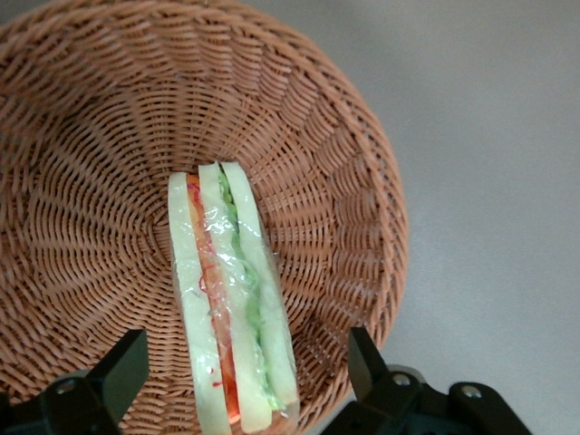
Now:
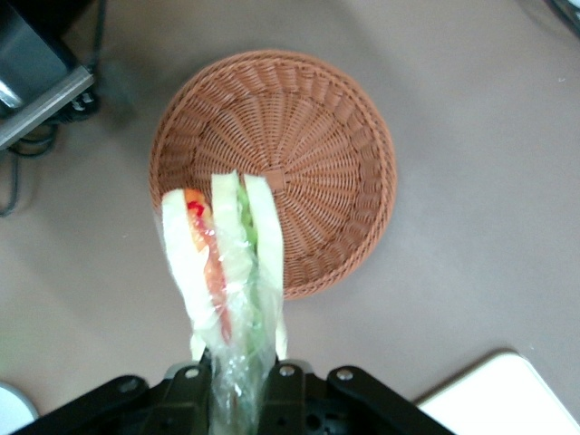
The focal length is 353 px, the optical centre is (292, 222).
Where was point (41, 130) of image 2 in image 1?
out of view
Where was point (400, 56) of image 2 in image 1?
[384, 10]
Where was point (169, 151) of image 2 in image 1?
out of view
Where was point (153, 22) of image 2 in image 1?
out of view
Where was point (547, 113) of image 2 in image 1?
out of view
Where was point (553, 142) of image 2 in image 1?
out of view
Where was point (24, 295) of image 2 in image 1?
out of view
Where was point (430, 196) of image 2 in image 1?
[453, 242]
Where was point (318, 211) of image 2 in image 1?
hidden
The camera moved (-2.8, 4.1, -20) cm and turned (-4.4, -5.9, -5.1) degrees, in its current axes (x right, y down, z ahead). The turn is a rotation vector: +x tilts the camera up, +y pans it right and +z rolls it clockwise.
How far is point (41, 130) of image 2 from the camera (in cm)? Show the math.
In image 1: out of view, so can't triangulate
Estimated depth ≈ 46.5 cm
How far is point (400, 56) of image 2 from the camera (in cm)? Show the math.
In image 1: (384, 10)
Lens distortion: small
Corrected for the turn = (384, 10) rotated by (4.4, 5.9, 5.1) degrees = (452, -26)
Disparity in y = -26 - 56 = -82 px
Pixels from centre = -26 - 222 = -248 px
Depth = (focal length * move down - pixels from centre * move ahead) / disparity = (353 * 4.1 - (-248) * (-20)) / (-82) = (1447.3 - 4960) / (-82) = -3512.7 / (-82) = 42.8 cm
